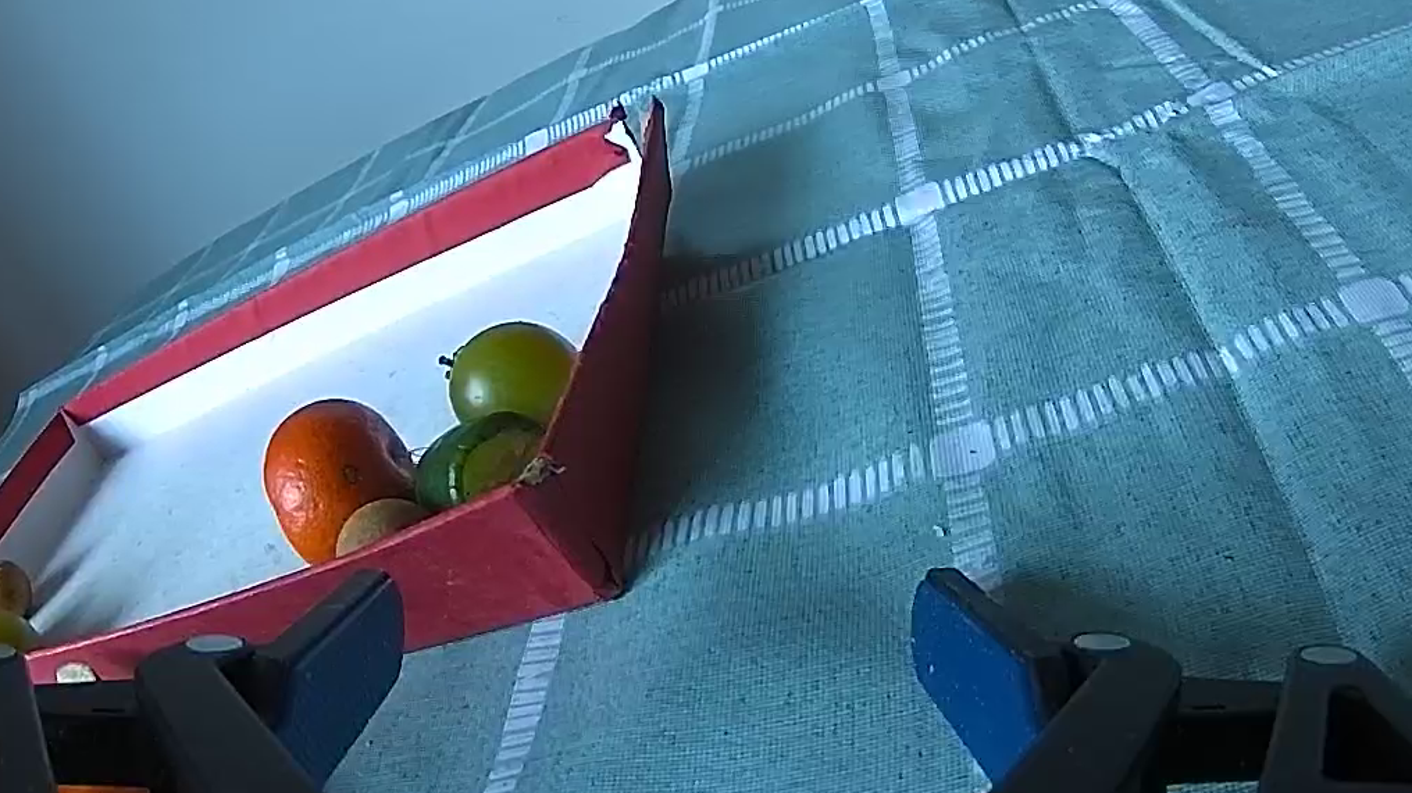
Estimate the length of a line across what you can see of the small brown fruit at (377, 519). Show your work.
Real size ≈ 2.0 cm
Opposite edges: (336, 540), (414, 502)
Size in the image = √((414 - 336)² + (540 - 502)²) = 87 px
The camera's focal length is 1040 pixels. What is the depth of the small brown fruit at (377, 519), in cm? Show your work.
Depth = focal length × real size / size in the image = 1040 × 2.0 / 87 = 23.9 cm
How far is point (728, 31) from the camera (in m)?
0.532
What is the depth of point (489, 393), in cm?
25.3
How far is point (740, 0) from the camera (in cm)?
57.0
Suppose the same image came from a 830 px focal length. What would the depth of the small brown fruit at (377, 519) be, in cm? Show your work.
Depth = focal length × real size / size in the image = 830 × 2.0 / 87 = 19.1 cm
